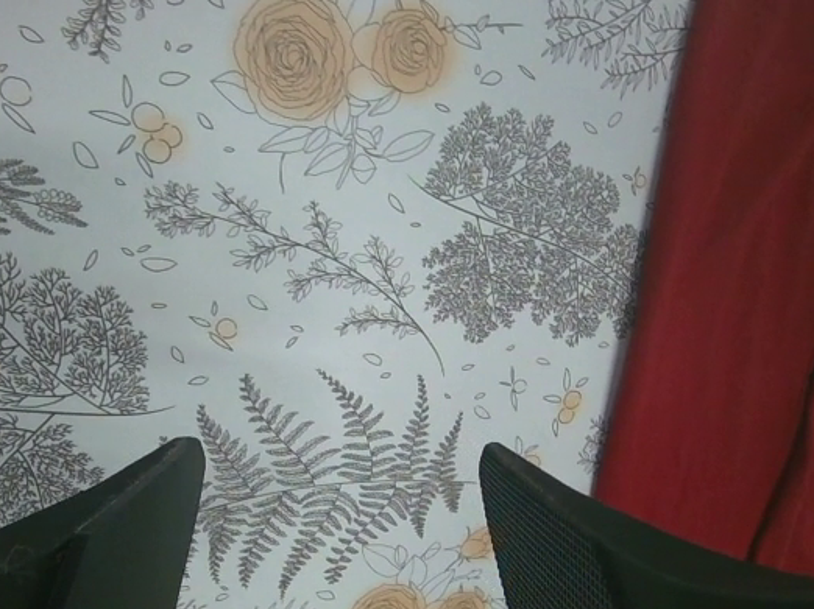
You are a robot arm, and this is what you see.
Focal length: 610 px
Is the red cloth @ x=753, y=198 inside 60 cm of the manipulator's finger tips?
yes
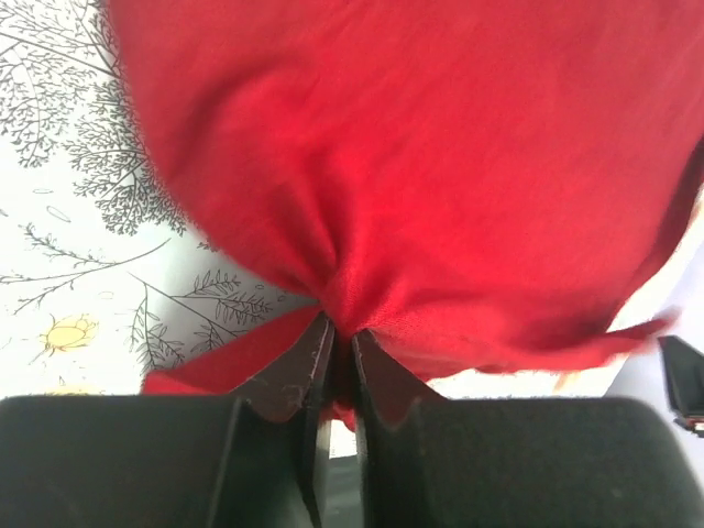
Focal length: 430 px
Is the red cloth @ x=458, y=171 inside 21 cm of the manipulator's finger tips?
yes
